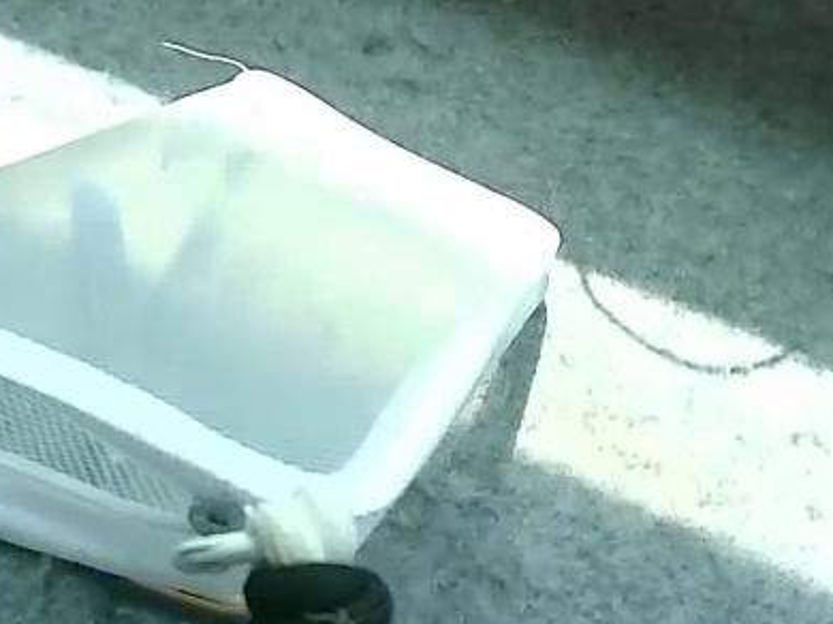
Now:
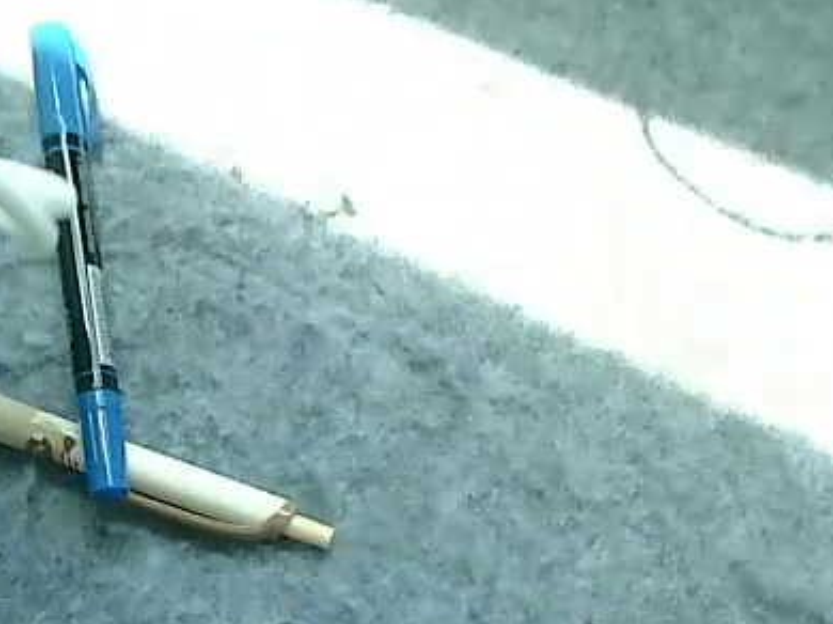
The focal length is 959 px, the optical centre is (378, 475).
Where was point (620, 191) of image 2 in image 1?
[564, 331]
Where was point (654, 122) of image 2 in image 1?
[591, 276]
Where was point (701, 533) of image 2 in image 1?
[645, 619]
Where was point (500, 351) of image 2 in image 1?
[464, 462]
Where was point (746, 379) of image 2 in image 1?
[678, 487]
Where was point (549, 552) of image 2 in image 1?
out of view
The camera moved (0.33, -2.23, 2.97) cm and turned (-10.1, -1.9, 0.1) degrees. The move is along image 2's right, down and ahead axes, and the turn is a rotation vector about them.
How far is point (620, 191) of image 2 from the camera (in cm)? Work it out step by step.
Same point in image 1: (564, 331)
Lens distortion: small
Without the rotation = (564, 331) rotated by (10.1, 1.9, -0.1) degrees = (606, 149)
Parallax in y = 149 - 191 = -42 px
Pixels from centre = 149 - 475 = -326 px
Depth = (focal length * move down - pixels from centre * move ahead) / parallax = (959 * (-2.23) - (-326) * 2.97) / (-42) = (-2138.57 - (-968.22)) / (-42) = -1170.35 / (-42) = 27.9 cm
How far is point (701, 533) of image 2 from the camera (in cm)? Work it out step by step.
Same point in image 1: (645, 619)
Lens distortion: small
Without the rotation = (645, 619) rotated by (10.1, 1.9, -0.1) degrees = (677, 449)
Parallax in y = 449 - 533 = -84 px
Pixels from centre = 449 - 475 = -26 px
Depth = (focal length * move down - pixels from centre * move ahead) / parallax = (959 * (-2.23) - (-26) * 2.97) / (-84) = (-2138.57 - (-77.22)) / (-84) = -2061.35 / (-84) = 24.5 cm
